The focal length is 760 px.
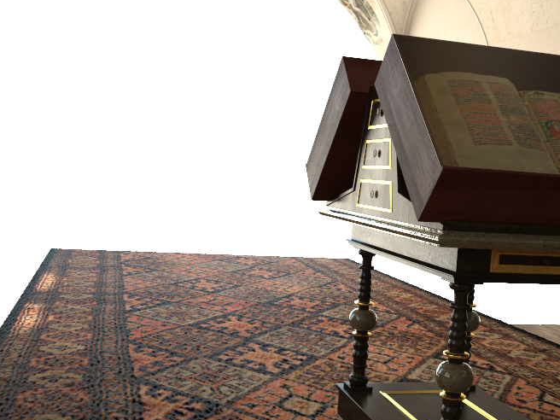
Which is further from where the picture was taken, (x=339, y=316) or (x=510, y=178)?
(x=339, y=316)

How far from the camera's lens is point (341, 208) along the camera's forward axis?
13.1 ft

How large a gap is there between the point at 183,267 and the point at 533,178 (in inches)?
307

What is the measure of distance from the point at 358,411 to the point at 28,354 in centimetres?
250

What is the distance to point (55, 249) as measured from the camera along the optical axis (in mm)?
11251

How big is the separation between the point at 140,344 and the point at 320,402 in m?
1.78

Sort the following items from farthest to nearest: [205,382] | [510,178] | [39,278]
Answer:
1. [39,278]
2. [205,382]
3. [510,178]

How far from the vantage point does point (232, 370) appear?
507 cm

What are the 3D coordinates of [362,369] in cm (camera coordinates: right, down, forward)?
(46, 88, 414)

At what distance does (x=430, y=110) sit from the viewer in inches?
110

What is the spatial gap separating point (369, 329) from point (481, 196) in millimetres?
1591

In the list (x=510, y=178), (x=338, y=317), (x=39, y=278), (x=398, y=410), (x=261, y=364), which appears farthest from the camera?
(x=39, y=278)

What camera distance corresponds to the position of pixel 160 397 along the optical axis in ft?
14.5

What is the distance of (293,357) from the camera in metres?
5.54

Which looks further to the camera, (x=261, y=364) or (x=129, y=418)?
(x=261, y=364)

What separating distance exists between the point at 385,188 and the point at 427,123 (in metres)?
0.67

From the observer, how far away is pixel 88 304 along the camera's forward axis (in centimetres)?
715

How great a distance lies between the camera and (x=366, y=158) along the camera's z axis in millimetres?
3644

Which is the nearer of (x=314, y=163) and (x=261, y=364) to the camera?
(x=314, y=163)

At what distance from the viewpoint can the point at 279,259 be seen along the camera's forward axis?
11.6m

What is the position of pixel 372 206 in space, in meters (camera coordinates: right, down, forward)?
(0.43, -0.02, 3.52)

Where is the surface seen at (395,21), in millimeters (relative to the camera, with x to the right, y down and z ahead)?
(2951, -4787, 19274)

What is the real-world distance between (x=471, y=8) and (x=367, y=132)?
1262 centimetres
